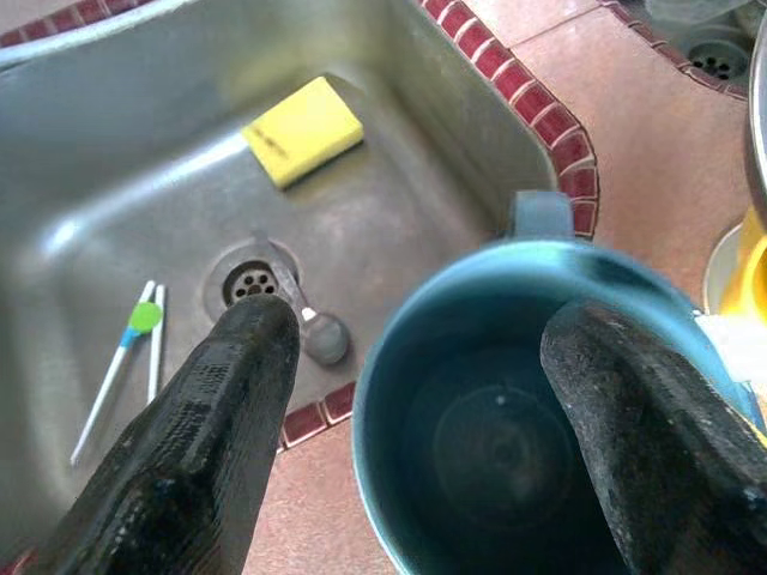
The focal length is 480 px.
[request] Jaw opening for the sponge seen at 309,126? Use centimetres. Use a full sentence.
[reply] The estimated width of the sponge seen at 309,126 is 9.3 cm.
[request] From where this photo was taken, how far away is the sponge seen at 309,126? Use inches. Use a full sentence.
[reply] The range from the camera to the sponge seen at 309,126 is 16.9 in.
